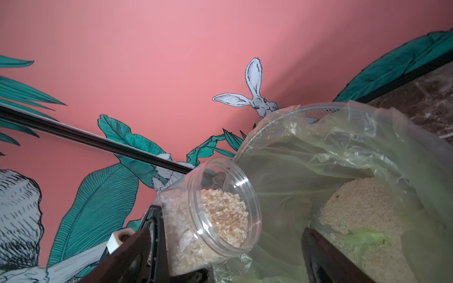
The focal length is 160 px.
**Question:** Relative move from jaws to the lidless squat jar? Report lengths in inches.
**Answer:** left: 1.1; down: 2.5; forward: 1.3

**Question:** How far does the hand have to reach forward to get level with the bagged bin near (298, 159)? Report lengths in inches.
**Answer:** 7.4

**Question:** Is the bagged bin near (298, 159) positioned to the left or right of the gripper in this frame?
**Answer:** right

